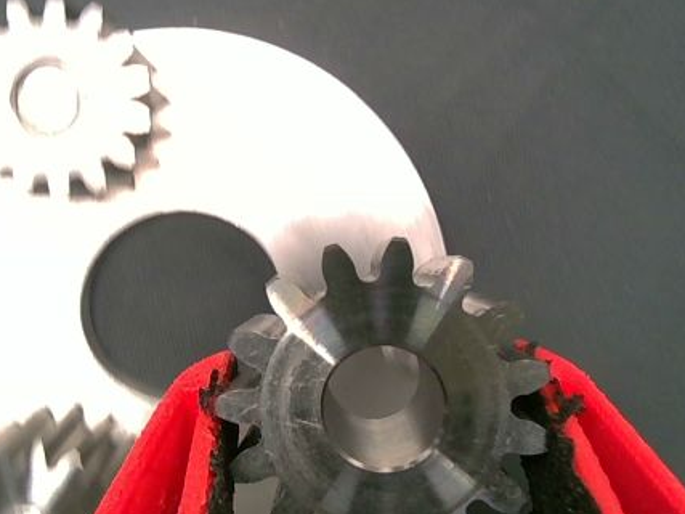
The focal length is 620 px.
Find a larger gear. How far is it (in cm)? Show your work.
Location: (419, 358)
Edges: (270, 476), (510, 338)
Size in pixels = sqrt((510 - 270)^2 + (476 - 338)^2) = 277 px
Physical size: about 3.6 cm
Distance = focal length * physical size / size in pixels = 620 * 3.6 / 277 = 8.1 cm
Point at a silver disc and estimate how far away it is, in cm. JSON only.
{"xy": [267, 146], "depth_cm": 15.7}
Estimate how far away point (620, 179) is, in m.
0.172
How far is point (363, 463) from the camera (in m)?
0.074
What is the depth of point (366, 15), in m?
0.166
